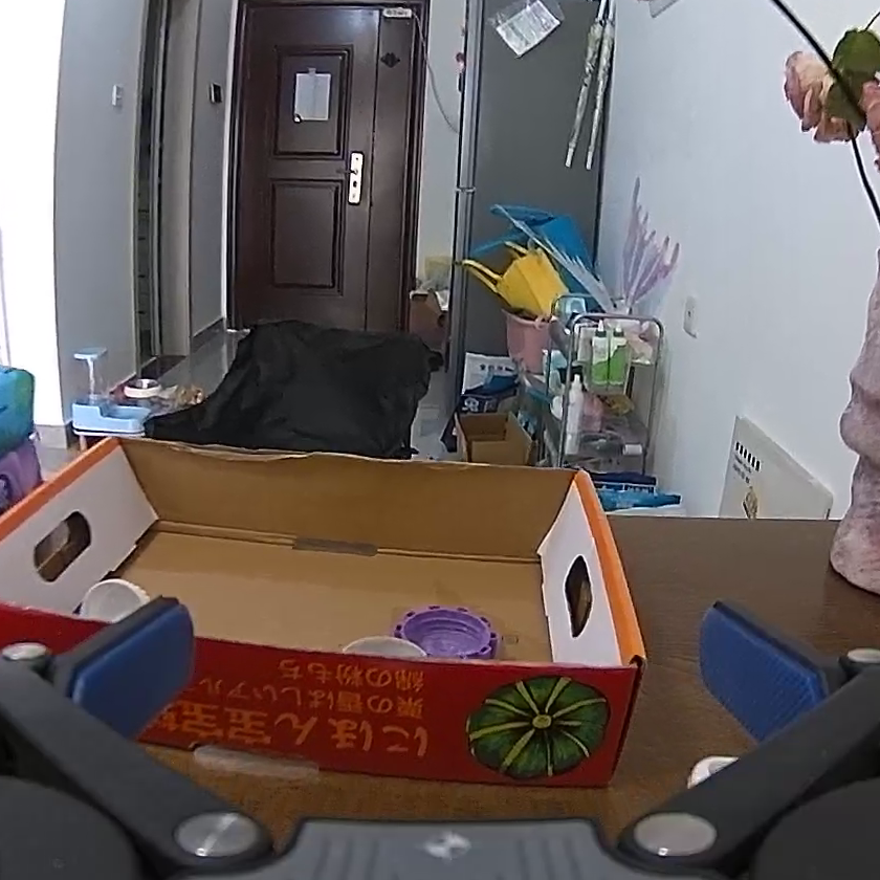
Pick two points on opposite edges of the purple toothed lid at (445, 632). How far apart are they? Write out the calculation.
Physical size ~ 5.4 cm
Opposite edges: (395, 630), (496, 634)
Size in pixels = sqrt((496 - 395)**2 + (634 - 630)**2) = 101 px
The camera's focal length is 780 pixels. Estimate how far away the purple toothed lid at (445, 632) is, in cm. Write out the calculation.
Depth = focal length * physical size / size in pixels = 780 * 5.4 / 101 = 41.7 cm
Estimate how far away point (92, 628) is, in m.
0.297
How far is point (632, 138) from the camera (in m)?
2.445
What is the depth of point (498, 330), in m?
3.001
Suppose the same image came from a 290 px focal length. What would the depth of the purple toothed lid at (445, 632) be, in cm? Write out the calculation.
Depth = focal length * physical size / size in pixels = 290 * 5.4 / 101 = 15.5 cm
